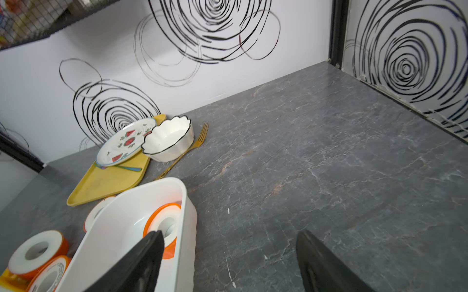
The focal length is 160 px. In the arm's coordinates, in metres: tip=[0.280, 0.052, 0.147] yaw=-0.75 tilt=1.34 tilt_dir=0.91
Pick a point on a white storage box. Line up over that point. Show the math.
White storage box: pixel (121, 228)
Going straight down, the gripper lands: below the picture
Offset right in the picture: about -0.246 m
Offset up in the picture: about 0.089 m
Picture right, in the arm's axes = (cos(yaw), sin(yaw)) = (cos(-0.75), sin(-0.75)) = (0.732, -0.682)
Picture up, in the arm's axes = (-sin(yaw), cos(yaw)) = (0.682, 0.732)
Move = offset right * picture right + offset up * picture up = -0.246 * (0.732, -0.682) + 0.089 * (0.682, 0.732) = (-0.119, 0.233) m
Target = tip + move = (0.280, 0.052) + (-0.119, 0.233) = (0.161, 0.285) m
Length of the move = sqrt((-0.119)^2 + 0.233^2) = 0.262 m
Lined up already (within 0.02 m)? 0.262 >= 0.02, so no
